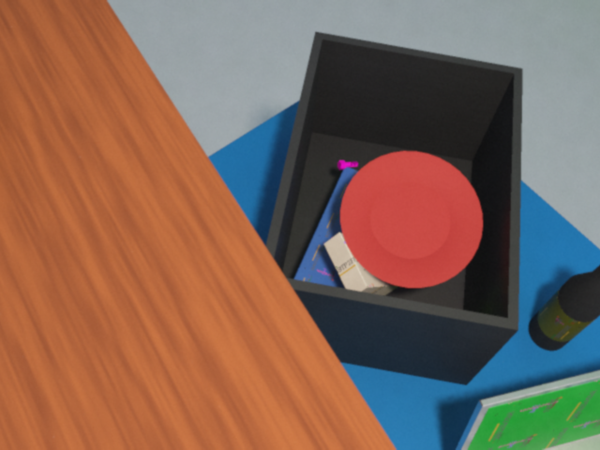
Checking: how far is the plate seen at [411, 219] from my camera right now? ~89.3 cm
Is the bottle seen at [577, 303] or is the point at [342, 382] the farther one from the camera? the bottle seen at [577, 303]
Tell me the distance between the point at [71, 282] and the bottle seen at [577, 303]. ~70.9 cm
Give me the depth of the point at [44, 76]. ~38.5 cm
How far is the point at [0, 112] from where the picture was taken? ~37.1 cm
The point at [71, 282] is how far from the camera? ~32.4 cm
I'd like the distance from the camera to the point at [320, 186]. ~109.4 cm
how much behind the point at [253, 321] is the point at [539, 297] ~70.0 cm
